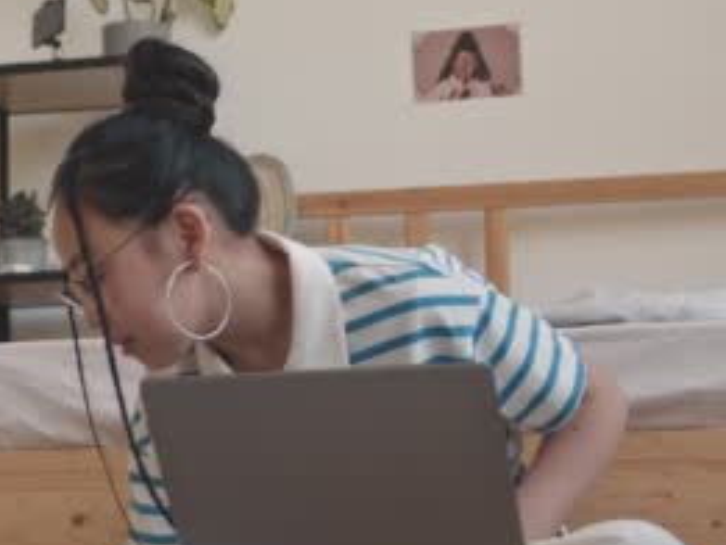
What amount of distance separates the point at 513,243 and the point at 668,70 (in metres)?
0.37

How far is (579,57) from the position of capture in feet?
12.0

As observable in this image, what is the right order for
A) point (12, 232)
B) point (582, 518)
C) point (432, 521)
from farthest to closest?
1. point (12, 232)
2. point (582, 518)
3. point (432, 521)

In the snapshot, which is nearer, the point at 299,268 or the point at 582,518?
the point at 299,268

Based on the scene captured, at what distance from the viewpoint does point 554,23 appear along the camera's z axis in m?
3.66

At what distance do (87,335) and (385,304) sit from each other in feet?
4.19

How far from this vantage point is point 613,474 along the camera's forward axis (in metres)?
2.16

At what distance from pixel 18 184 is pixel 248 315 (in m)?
2.21

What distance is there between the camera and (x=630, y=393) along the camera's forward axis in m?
2.21

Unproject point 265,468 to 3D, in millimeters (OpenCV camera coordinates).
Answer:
(-68, 137, 1559)

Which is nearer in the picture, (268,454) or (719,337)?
(268,454)

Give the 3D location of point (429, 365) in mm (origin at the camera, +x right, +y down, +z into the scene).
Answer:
(45, 62, 1494)

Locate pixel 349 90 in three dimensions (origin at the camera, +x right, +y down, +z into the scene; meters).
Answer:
(-0.02, -0.30, 3.70)

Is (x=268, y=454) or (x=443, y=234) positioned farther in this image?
(x=443, y=234)

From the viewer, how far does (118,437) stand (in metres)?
2.31

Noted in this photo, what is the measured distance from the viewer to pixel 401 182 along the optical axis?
3.67 meters

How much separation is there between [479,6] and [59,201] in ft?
6.97

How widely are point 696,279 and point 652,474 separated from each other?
147 centimetres

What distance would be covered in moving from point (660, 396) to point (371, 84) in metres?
1.57

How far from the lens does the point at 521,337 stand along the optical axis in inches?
65.2

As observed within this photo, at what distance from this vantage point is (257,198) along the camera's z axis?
166 centimetres

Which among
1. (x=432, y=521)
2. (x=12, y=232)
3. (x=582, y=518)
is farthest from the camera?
(x=12, y=232)

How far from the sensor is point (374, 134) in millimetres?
3687
